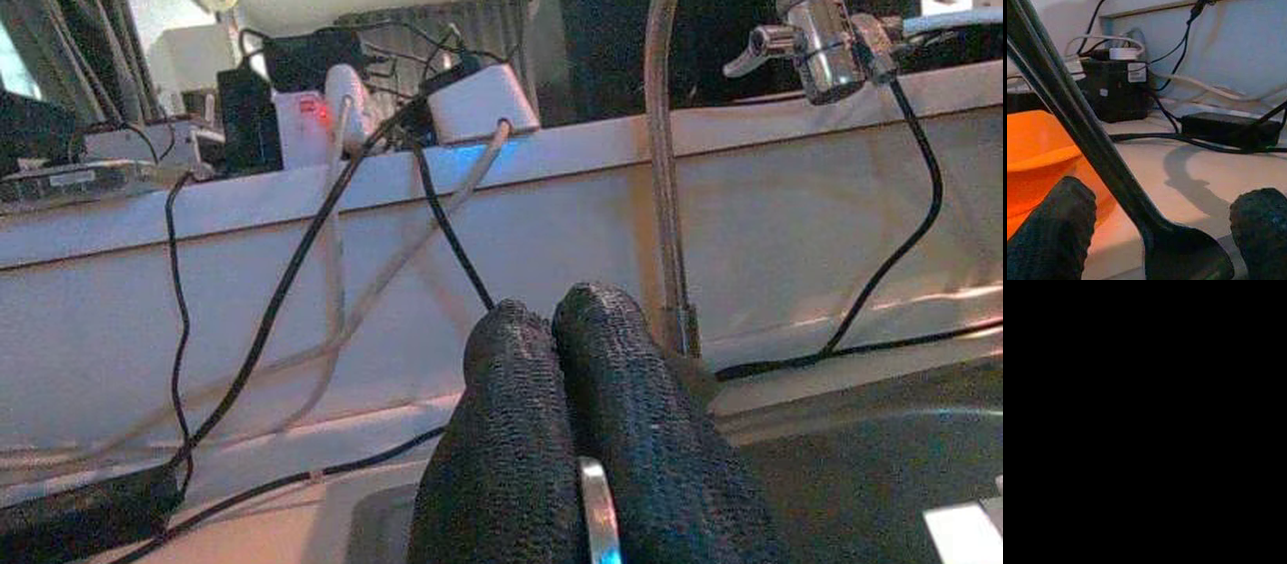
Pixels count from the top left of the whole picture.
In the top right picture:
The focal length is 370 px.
Work out whether the metal utensil at <1176, 267> or the spot at <1100, 59> is the more distant one.
the spot at <1100, 59>
What depth does the camera see the spot at <1059, 88> at?
7.7 cm
Measure the metal utensil at <1176, 267> to the spot at <1207, 255>, straight line.
1.0 cm
What's the depth of the spot at <1207, 255> in this frame?
10.3 cm
